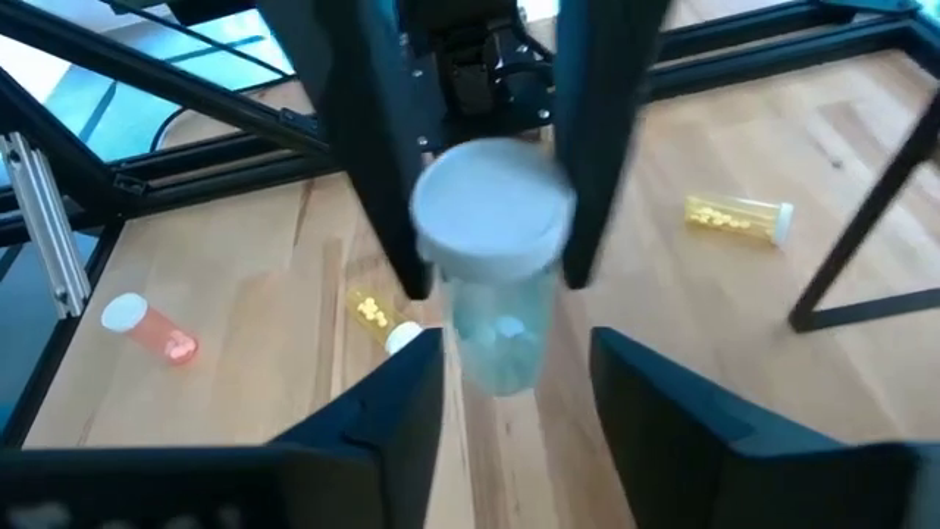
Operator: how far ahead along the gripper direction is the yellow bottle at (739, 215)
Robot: 0.229 metres
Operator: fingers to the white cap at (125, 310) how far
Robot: 0.310 metres
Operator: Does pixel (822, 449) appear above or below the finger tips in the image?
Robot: below
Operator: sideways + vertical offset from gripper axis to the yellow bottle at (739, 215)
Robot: 0.172 metres to the right; 0.028 metres down
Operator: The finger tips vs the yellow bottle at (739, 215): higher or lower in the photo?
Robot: lower
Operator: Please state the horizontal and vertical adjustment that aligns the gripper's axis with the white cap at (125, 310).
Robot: 0.241 metres to the left; 0.079 metres down
